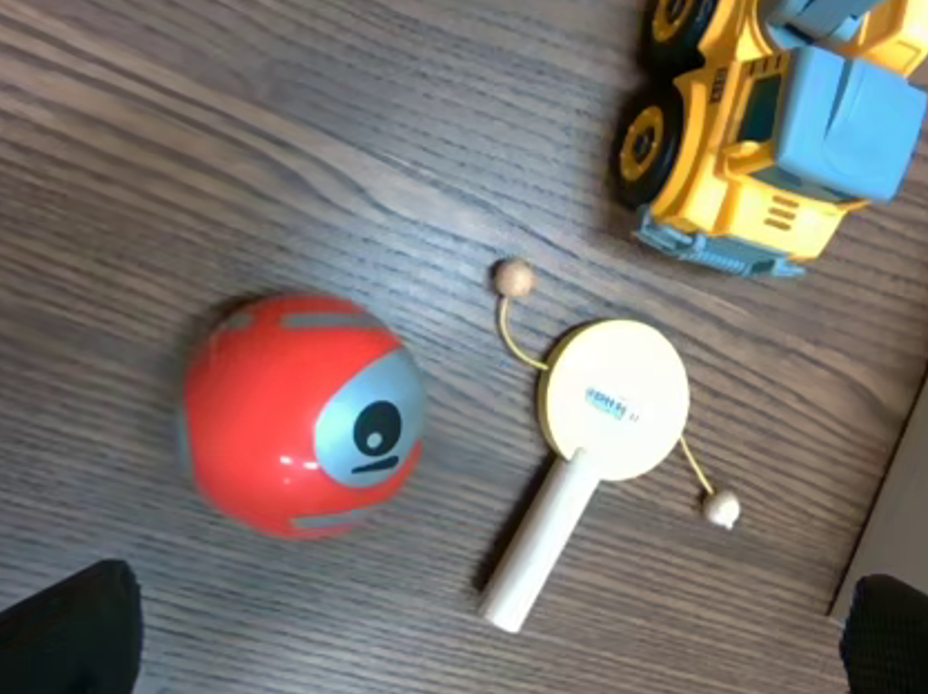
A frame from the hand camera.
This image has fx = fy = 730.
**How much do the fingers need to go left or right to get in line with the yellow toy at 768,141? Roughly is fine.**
3 in right

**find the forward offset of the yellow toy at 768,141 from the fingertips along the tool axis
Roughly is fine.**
About 4 in

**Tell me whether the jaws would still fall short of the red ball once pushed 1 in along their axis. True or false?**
True

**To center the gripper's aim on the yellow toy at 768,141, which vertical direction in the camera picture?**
Up

